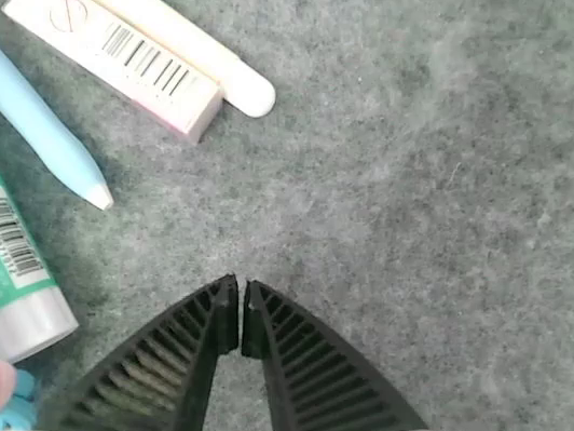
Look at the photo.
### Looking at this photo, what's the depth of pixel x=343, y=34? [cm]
Roughly 14.3 cm from the viewpoint.

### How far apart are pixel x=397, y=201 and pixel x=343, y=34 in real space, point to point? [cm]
It comes to 5.2 cm.

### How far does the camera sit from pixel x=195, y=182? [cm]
Pixel x=195, y=182 sits about 13.8 cm away.

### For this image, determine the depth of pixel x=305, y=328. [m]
Around 0.108 m.

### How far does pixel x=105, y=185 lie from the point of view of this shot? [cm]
It's about 13.1 cm away.

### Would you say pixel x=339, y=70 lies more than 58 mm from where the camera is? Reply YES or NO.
YES

